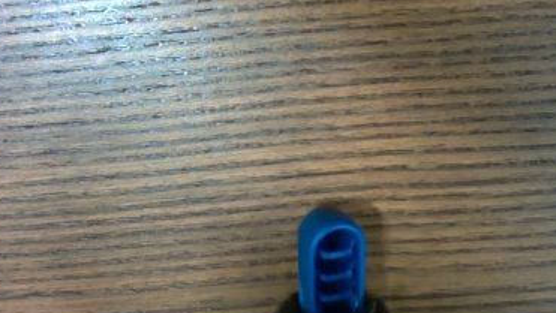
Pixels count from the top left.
Can you tell how far the point at column 63, row 297 is from the camera, in centimetres? Format: JSON -> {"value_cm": 10.3}
What is the depth value of the point at column 417, row 117, in centimetres? Format: JSON -> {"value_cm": 8.5}
How far does the camera sit from the point at column 35, row 137, in centimetres? Format: JSON -> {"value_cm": 9.4}
What's the depth of the point at column 173, row 256 in this frame, in centimetres? Format: JSON -> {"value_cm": 9.8}
how far away is the point at column 188, row 193 from the camera in this shot
Answer in centimetres. Format: JSON -> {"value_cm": 9.4}
What is the distance between the camera and the point at column 192, row 217, in centimetres? Format: JSON -> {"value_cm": 9.5}
